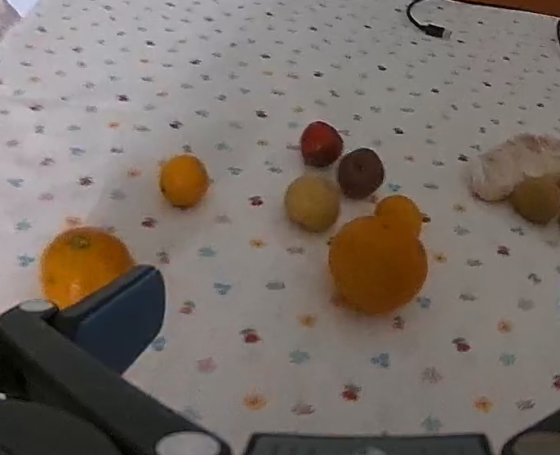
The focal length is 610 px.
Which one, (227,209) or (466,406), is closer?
(466,406)

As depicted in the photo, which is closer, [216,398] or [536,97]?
[216,398]

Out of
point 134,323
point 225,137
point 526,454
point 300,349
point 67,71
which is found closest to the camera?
point 526,454

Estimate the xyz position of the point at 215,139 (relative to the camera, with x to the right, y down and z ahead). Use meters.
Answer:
(-0.037, -0.050, 0.350)

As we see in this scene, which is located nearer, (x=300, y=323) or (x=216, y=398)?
(x=216, y=398)

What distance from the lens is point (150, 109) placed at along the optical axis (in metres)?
0.363

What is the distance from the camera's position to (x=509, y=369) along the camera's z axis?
0.791ft

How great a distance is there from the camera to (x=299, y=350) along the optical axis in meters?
0.242

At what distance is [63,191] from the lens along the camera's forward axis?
0.295 metres

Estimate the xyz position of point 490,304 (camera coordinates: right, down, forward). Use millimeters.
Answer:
(96, 38, 271)

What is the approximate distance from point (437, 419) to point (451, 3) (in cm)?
51.3

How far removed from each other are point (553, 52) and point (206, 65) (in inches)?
13.82

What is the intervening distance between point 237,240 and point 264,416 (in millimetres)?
96

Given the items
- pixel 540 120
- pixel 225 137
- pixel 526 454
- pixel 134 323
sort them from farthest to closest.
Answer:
1. pixel 540 120
2. pixel 225 137
3. pixel 134 323
4. pixel 526 454

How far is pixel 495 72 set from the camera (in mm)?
479

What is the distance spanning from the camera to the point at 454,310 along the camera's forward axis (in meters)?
0.267

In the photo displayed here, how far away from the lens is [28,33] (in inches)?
16.57

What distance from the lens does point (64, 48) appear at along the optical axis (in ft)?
1.353

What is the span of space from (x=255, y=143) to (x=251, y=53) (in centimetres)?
12.2

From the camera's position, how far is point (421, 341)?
0.825ft

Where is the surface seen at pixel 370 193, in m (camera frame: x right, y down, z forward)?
(0.047, -0.018, 0.318)

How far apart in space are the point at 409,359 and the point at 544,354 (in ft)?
0.203

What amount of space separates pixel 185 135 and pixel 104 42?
0.141 m
